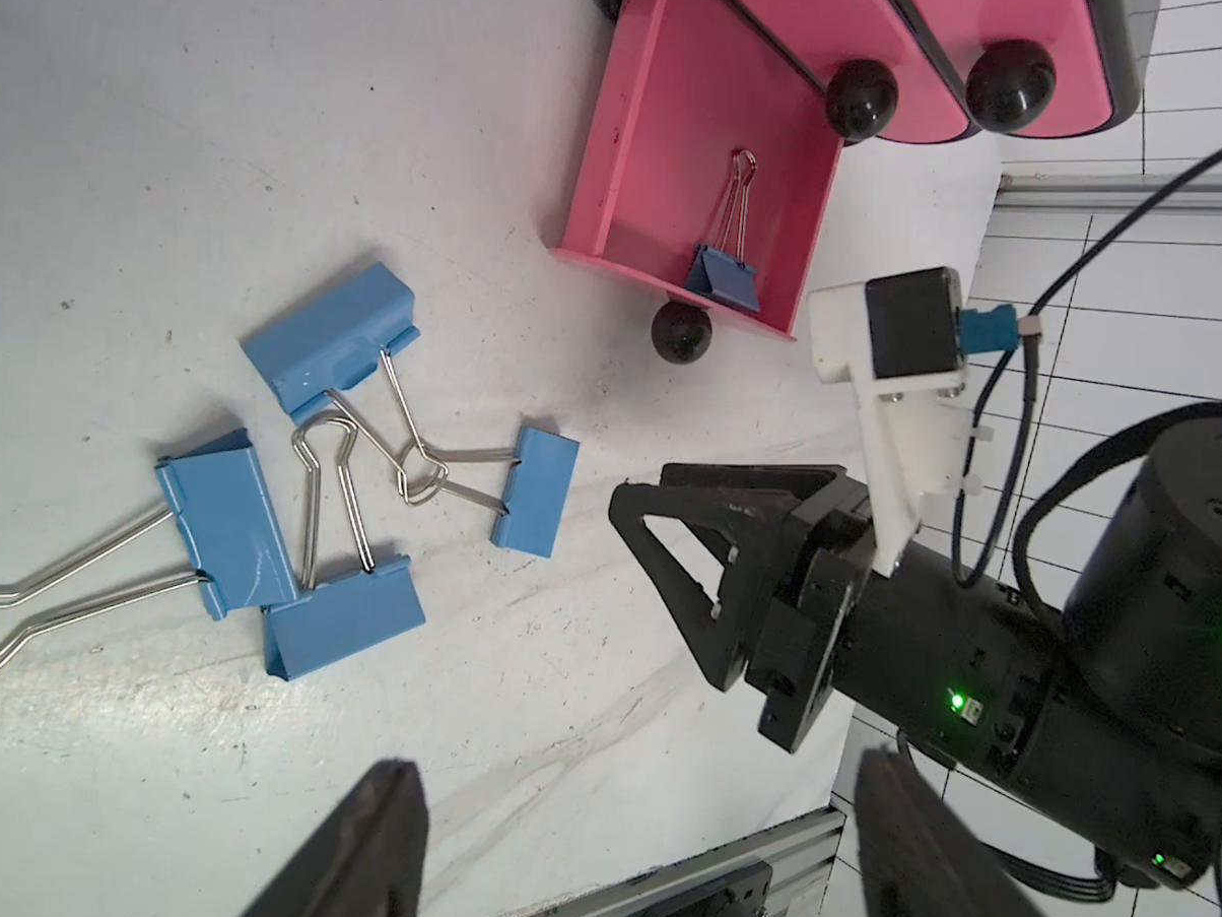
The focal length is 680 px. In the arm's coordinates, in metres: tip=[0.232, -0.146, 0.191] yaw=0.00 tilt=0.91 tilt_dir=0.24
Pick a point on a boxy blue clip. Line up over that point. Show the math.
Boxy blue clip: at (319, 351)
Where the gripper would land: (162, 475)
Error right in the image: about 0.047 m
Error up in the image: about 0.027 m
Image right, in the arm's axes = (cos(yaw), sin(yaw)) = (cos(0.00), sin(0.00)) = (1.000, 0.000)
Image up, in the arm's axes = (-sin(yaw), cos(yaw)) = (0.000, 1.000)
Move = error right * image right + error up * image up = 0.047 * (1.000, 0.000) + 0.027 * (0.000, 1.000) = (0.047, 0.027) m
Target = tip + move = (0.232, -0.146) + (0.047, 0.027) = (0.279, -0.119) m
Length of the move = sqrt(0.047^2 + 0.027^2) = 0.054 m
Already lined up (within 0.02 m)? 0.054 >= 0.02, so no
